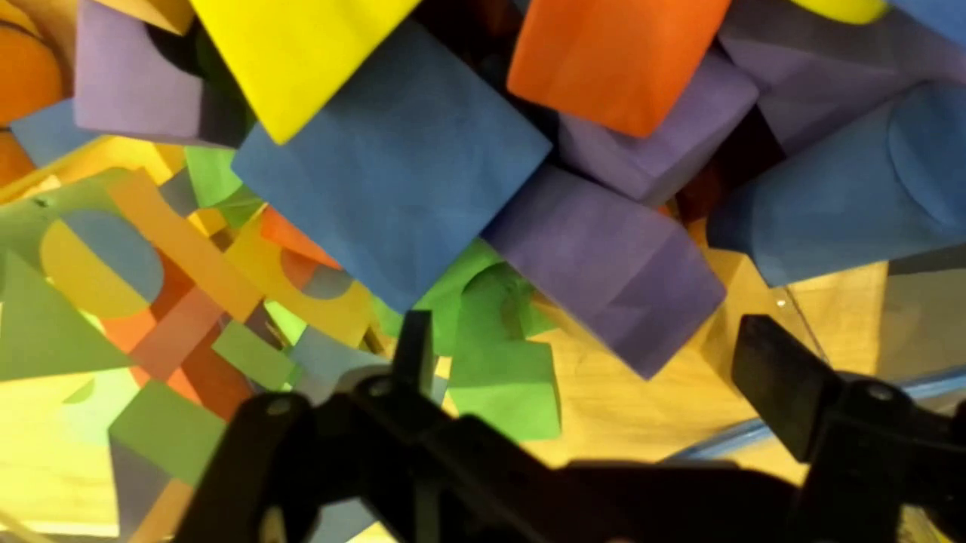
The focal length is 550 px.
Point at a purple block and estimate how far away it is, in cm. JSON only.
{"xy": [608, 257], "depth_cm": 15.6}
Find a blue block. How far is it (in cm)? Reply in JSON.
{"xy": [417, 151], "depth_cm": 16.6}
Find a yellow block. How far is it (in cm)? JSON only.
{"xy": [296, 44], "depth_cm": 12.6}
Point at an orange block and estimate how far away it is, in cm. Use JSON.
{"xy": [608, 53], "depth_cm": 11.6}
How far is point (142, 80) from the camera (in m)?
0.166
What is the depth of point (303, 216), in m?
0.174
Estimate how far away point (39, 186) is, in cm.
17.8
